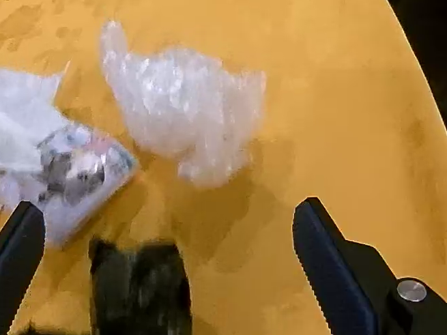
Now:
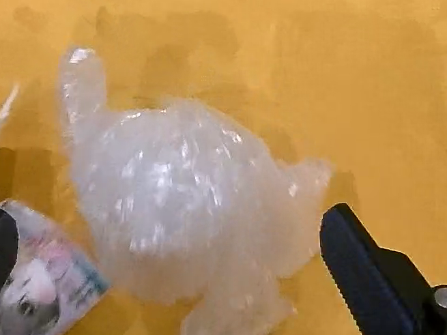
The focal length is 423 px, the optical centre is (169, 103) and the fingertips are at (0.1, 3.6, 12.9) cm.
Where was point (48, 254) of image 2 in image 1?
[95, 148]
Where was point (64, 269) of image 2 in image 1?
[106, 153]
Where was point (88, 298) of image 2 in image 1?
[122, 170]
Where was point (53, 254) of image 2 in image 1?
[99, 147]
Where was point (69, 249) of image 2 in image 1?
[109, 142]
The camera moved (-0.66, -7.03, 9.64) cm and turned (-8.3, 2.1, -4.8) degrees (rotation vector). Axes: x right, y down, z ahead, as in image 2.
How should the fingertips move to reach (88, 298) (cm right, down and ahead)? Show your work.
Same point in image 1: (122, 170)
Lens distortion: too large to triangulate
Depth ≈ 14.0 cm
Right of the camera ≈ -3.0 cm
Down from the camera ≈ 7.1 cm
From the fingertips = (right, down, depth) - fingertips = (-3.0, 7.1, 14.0) - (0.1, 3.6, 12.9) = (-3.1, 3.5, 1.1) cm
Would closing now pinch that exact spot? no
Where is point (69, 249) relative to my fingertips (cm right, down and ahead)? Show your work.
Same point in image 1: (109, 142)
Lens distortion: noticeable, but triangulation still works here
Corrected for the turn = (109, 142) rotated by (8.3, -2.1, 4.8) degrees = (93, 75)
Shift in y = 75 - 249 = -174 px
Pixels from centre = 75 - 103 = -28 px
Depth = (focal length × move down - pixels from centre × move ahead) / shift = (423 × (-7.03) - (-28) × 9.64) / (-174) = (-2973.69 - (-269.92)) / (-174) = -2703.77 / (-174) = 15.5 cm
Right of the camera ≈ -3.9 cm
Down from the camera ≈ 5.7 cm
From the fingertips = (right, down, depth) - fingertips = (-3.9, 5.7, 15.5) - (0.1, 3.6, 12.9) = (-4.0, 2.1, 2.6) cm
Would closing now pinch that exact spot? no
